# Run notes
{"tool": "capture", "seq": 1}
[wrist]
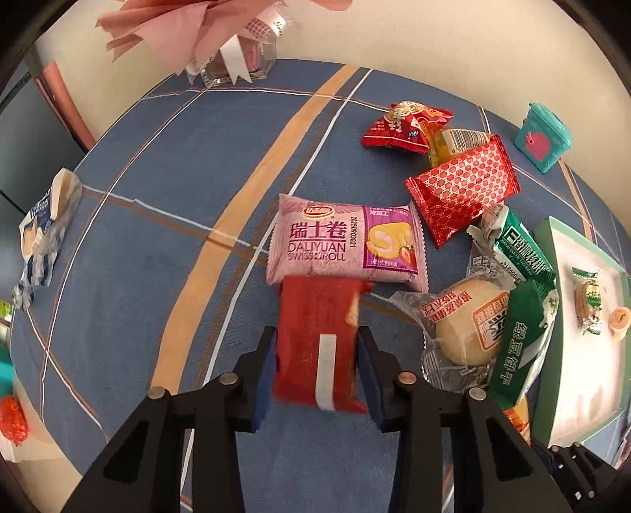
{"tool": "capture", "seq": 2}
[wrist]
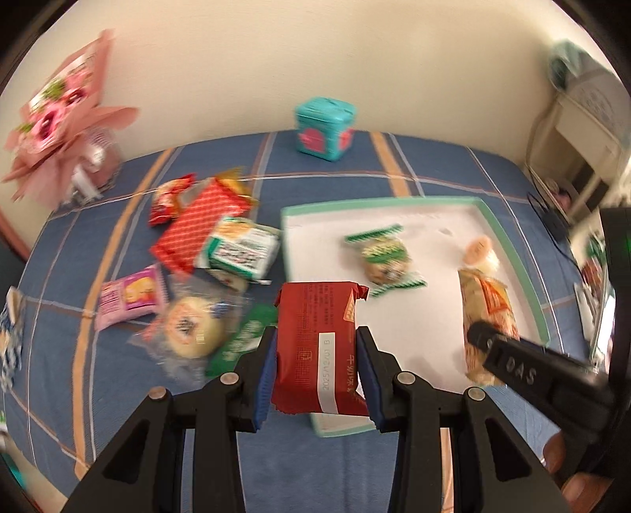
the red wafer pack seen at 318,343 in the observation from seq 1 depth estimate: 11.5 cm
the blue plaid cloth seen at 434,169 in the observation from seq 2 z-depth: 35.5 cm
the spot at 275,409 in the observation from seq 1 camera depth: 13.4 cm
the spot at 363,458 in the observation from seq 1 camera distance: 12.1 cm
